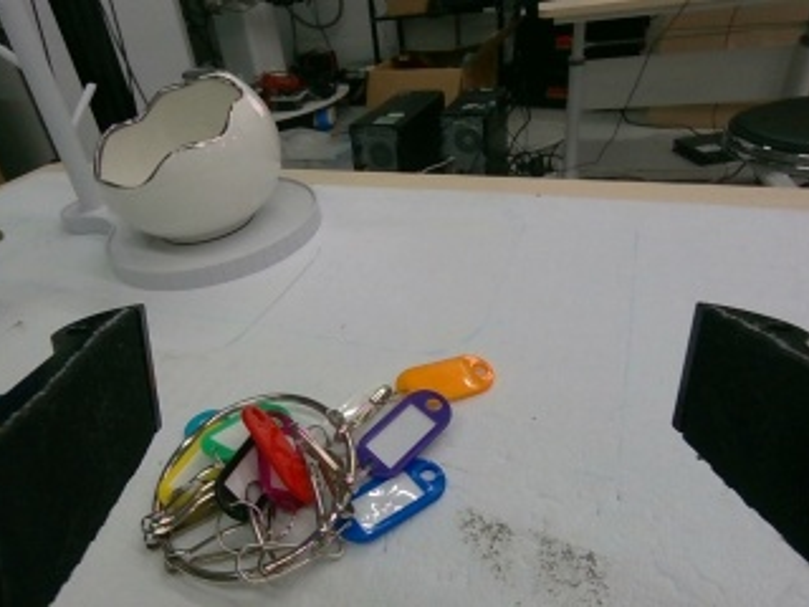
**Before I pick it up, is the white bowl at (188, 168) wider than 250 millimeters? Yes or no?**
no

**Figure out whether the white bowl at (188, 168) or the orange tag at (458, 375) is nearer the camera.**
the orange tag

